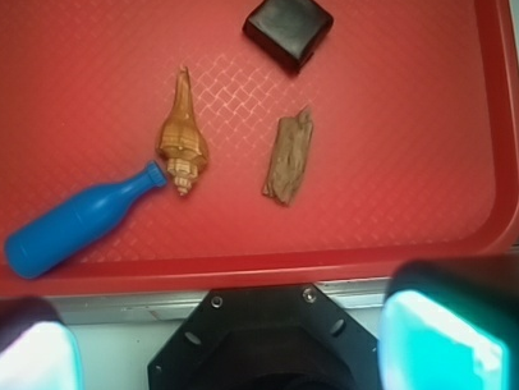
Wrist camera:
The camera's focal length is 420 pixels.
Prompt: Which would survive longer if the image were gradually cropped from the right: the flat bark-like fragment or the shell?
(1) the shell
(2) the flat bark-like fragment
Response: 1

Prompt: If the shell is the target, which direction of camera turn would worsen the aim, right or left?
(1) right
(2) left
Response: 1

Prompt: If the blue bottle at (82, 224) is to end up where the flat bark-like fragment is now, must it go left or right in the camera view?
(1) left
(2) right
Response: 2

